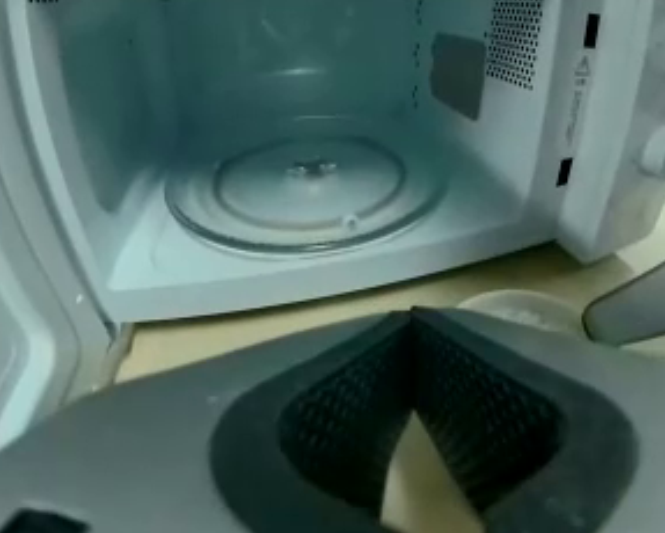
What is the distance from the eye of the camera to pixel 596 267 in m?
0.25

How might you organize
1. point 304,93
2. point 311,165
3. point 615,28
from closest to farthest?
1. point 615,28
2. point 311,165
3. point 304,93

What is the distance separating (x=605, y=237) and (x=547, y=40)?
0.16 metres

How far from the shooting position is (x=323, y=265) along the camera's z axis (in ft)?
0.75

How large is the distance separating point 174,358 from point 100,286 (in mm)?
64

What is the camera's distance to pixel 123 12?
0.735 feet

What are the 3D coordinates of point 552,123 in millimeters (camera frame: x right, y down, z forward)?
(144, -86, 186)

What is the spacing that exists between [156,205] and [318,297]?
14.7 cm

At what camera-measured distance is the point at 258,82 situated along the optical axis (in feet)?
1.24

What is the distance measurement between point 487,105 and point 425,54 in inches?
5.40

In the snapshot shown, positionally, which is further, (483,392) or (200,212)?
(200,212)

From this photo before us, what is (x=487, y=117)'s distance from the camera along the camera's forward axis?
0.24 m

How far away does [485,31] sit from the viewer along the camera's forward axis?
0.690 feet

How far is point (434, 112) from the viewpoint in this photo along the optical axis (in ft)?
1.11

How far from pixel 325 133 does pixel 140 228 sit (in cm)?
21.9

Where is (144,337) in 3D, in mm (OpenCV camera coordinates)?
(-129, 54, 249)

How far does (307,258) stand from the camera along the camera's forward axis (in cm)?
23.3

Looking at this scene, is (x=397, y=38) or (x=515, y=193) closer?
(x=515, y=193)

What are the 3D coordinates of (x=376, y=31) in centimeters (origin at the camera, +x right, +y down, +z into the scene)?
(4.4, -27.7, 35.2)

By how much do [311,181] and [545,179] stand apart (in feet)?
0.63

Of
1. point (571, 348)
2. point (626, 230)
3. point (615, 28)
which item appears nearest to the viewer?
point (571, 348)

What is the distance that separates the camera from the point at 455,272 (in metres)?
0.27

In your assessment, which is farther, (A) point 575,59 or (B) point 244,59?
(B) point 244,59
